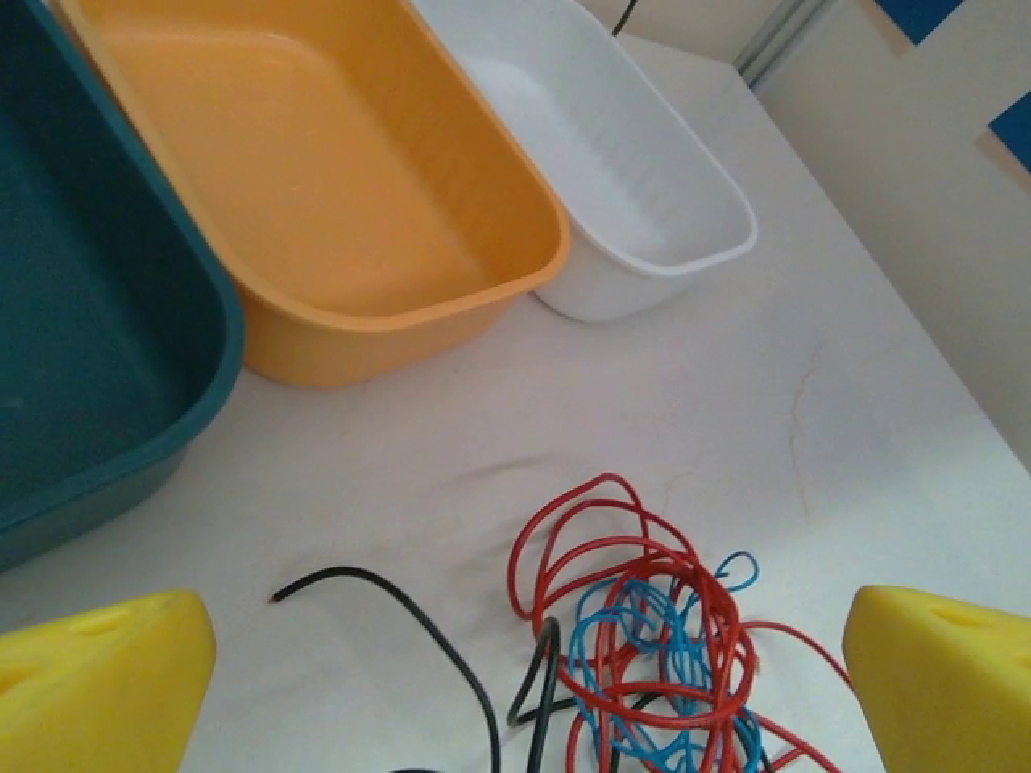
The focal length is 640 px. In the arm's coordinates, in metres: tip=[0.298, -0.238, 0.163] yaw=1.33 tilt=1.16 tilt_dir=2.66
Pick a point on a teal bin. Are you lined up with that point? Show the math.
Teal bin: pixel (120, 306)
Spot straight below the gripper: (304, 747)
Gap right in the picture ≈ -0.098 m
Gap up in the picture ≈ 0.136 m
Picture right, in the arm's axes = (cos(yaw), sin(yaw)) = (cos(1.33), sin(1.33)) = (0.238, 0.971)
Picture up, in the arm's axes = (-sin(yaw), cos(yaw)) = (-0.971, 0.238)
Move = gap right * picture right + gap up * picture up = -0.098 * (0.238, 0.971) + 0.136 * (-0.971, 0.238) = (-0.155, -0.063) m
Target = tip + move = (0.298, -0.238) + (-0.155, -0.063) = (0.143, -0.301) m
Length of the move = sqrt((-0.155)^2 + (-0.063)^2) = 0.167 m
Lined up (within 0.02 m)? 0.167 >= 0.02, so no
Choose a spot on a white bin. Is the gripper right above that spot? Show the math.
White bin: pixel (656, 210)
Spot straight below the gripper: (304, 747)
Gap right in the picture ≈ 0.168 m
Gap up in the picture ≈ 0.334 m
Picture right, in the arm's axes = (cos(yaw), sin(yaw)) = (cos(1.33), sin(1.33)) = (0.238, 0.971)
Picture up, in the arm's axes = (-sin(yaw), cos(yaw)) = (-0.971, 0.238)
Move = gap right * picture right + gap up * picture up = 0.168 * (0.238, 0.971) + 0.334 * (-0.971, 0.238) = (-0.284, 0.243) m
Target = tip + move = (0.298, -0.238) + (-0.284, 0.243) = (0.014, 0.005) m
Length of the move = sqrt((-0.284)^2 + 0.243^2) = 0.374 m
Lined up (within 0.02 m)? 0.374 >= 0.02, so no
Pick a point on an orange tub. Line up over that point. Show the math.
Orange tub: pixel (377, 218)
Spot straight below the gripper: (304, 747)
Gap right in the picture ≈ -0.012 m (measured parallel to the ground, though from here the point appears right of the landing spot)
Gap up in the picture ≈ 0.239 m
Picture right, in the arm's axes = (cos(yaw), sin(yaw)) = (cos(1.33), sin(1.33)) = (0.238, 0.971)
Picture up, in the arm's axes = (-sin(yaw), cos(yaw)) = (-0.971, 0.238)
Move = gap right * picture right + gap up * picture up = -0.012 * (0.238, 0.971) + 0.239 * (-0.971, 0.238) = (-0.235, 0.045) m
Target = tip + move = (0.298, -0.238) + (-0.235, 0.045) = (0.063, -0.193) m
Length of the move = sqrt((-0.235)^2 + 0.045^2) = 0.239 m
Lined up to begin with (within 0.02 m)? 0.239 >= 0.02, so no
